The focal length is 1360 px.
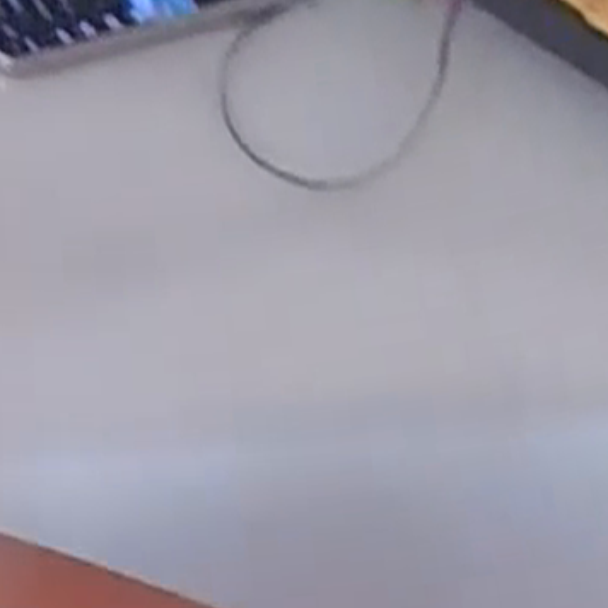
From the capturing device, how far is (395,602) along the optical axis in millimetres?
612

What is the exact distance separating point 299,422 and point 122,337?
3.17 inches

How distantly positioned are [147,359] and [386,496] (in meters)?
0.12

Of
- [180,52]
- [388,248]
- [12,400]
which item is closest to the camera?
[12,400]

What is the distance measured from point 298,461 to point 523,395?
96 mm

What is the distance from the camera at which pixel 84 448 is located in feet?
1.81

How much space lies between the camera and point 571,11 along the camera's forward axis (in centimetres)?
67.5

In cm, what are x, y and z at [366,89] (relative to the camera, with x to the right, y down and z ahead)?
(3.0, -10.2, 65.2)

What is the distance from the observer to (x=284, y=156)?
0.63m

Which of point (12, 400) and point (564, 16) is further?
point (564, 16)

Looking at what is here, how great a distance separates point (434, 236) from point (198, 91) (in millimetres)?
137

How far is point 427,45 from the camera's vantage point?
672 mm

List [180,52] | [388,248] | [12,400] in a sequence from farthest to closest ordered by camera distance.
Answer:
[180,52] > [388,248] > [12,400]

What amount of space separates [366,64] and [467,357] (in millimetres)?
165

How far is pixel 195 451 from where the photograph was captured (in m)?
0.56

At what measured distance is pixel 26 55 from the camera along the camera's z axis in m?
0.63

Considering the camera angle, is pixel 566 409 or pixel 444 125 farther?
pixel 444 125

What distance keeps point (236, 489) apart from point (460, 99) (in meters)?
0.22

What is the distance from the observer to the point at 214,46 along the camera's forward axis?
676 mm

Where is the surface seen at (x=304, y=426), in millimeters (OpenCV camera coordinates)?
(0, 49, 565)

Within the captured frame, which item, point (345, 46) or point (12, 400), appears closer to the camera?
point (12, 400)

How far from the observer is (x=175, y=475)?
0.57 meters

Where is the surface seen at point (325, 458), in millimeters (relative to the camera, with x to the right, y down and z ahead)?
(8, 63, 574)
